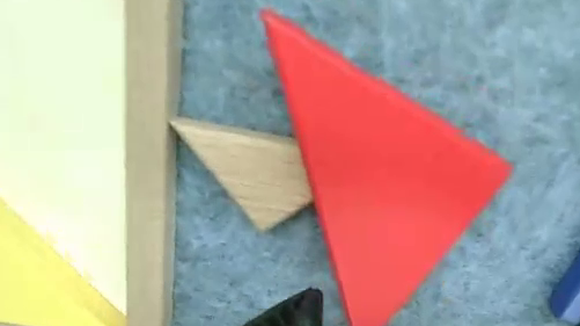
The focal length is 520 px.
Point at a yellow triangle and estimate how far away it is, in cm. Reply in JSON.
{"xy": [24, 284], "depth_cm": 14.1}
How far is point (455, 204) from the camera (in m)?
0.12
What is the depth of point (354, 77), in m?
0.11
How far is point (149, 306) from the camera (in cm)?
14.4
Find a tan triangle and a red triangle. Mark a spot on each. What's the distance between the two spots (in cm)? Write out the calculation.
Tan triangle: pixel (258, 166), depth ≈ 12.4 cm
Red triangle: pixel (401, 182), depth ≈ 11.8 cm
Gap in the image plane ≈ 3.4 cm
Depth gap = 12.4 − 11.8 = 0.6 cm
Distance = √(gap in the image plane² + depth gap²) = √(3.4² + 0.6²) = 3.5 cm
